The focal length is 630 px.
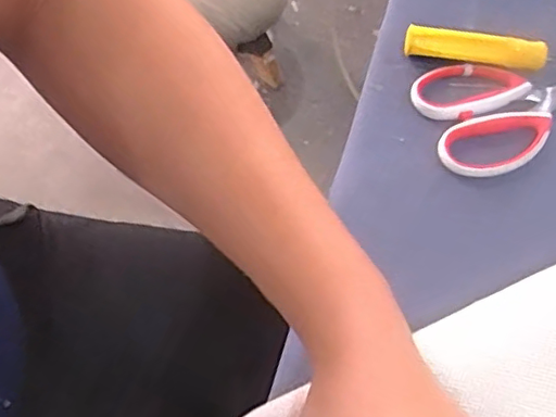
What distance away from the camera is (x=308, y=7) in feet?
5.21

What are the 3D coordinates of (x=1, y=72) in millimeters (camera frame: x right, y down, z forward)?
(-617, -308, 1430)

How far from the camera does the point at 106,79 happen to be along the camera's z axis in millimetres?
328

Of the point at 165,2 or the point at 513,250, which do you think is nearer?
the point at 165,2

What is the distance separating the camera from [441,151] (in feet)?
1.52

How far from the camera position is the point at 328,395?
0.29 m

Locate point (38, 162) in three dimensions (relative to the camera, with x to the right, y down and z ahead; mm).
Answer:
(-546, -109, 1474)

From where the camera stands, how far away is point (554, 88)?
48.6cm

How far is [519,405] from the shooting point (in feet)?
1.09

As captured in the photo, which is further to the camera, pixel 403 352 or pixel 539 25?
pixel 539 25

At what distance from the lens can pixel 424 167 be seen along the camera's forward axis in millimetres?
466

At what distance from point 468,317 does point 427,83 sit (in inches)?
8.20

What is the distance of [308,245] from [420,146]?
8.36 inches

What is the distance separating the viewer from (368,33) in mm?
1549

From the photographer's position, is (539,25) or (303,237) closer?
(303,237)

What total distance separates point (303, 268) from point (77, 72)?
159 millimetres

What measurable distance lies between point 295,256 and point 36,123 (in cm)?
131.6

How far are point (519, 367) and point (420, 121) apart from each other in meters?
0.21

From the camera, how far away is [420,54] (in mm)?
502

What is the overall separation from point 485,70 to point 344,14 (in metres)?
1.14

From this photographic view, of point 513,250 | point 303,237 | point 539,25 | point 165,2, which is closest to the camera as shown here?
point 303,237

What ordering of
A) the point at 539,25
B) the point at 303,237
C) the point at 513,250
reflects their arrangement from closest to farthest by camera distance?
1. the point at 303,237
2. the point at 513,250
3. the point at 539,25

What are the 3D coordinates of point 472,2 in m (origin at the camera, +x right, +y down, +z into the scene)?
(0.180, -0.190, 0.559)
